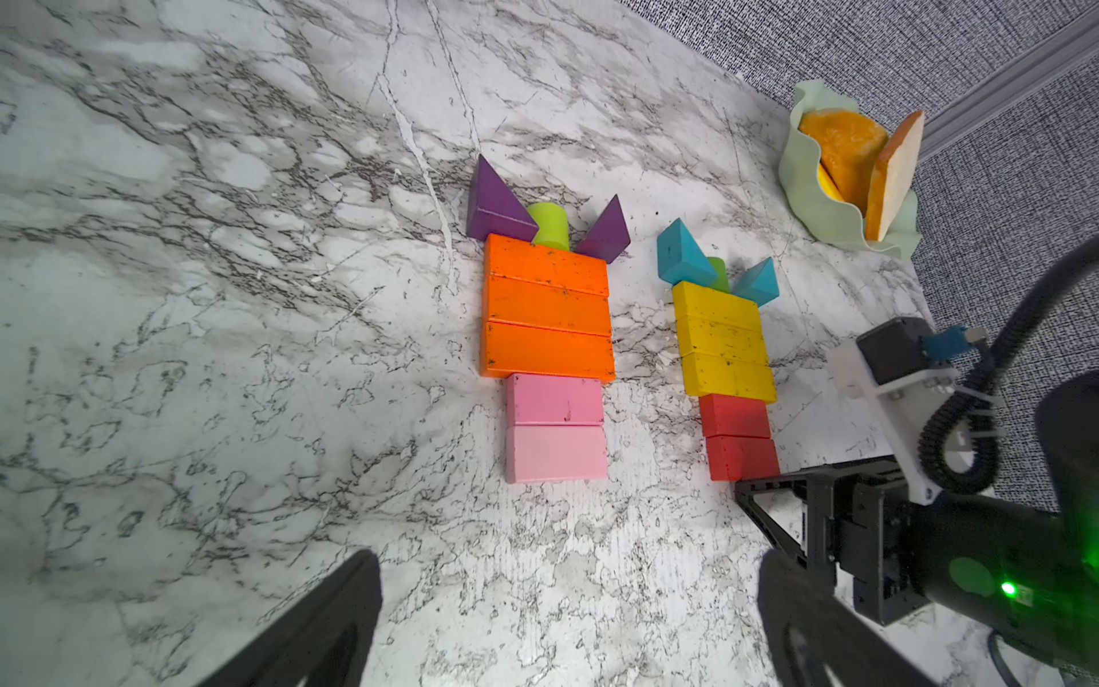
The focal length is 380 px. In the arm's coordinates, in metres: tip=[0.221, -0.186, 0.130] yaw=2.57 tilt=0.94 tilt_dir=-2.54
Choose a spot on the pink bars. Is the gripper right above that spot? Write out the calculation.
Pink bars: pixel (556, 433)
Where the gripper would land: (448, 538)
Error right in the image ≈ 0.052 m
Error up in the image ≈ 0.052 m
Image right, in the arm's axes = (cos(yaw), sin(yaw)) = (cos(2.57), sin(2.57)) = (-0.841, 0.541)
Image up, in the arm's axes = (-sin(yaw), cos(yaw)) = (-0.541, -0.841)
Move = error right * image right + error up * image up = 0.052 * (-0.841, 0.541) + 0.052 * (-0.541, -0.841) = (-0.072, -0.016) m
Goal = tip + move = (0.221, -0.186) + (-0.072, -0.016) = (0.149, -0.202) m
Length of the move = sqrt((-0.072)^2 + (-0.016)^2) = 0.074 m
Lined up (within 0.02 m)? 0.074 >= 0.02, so no
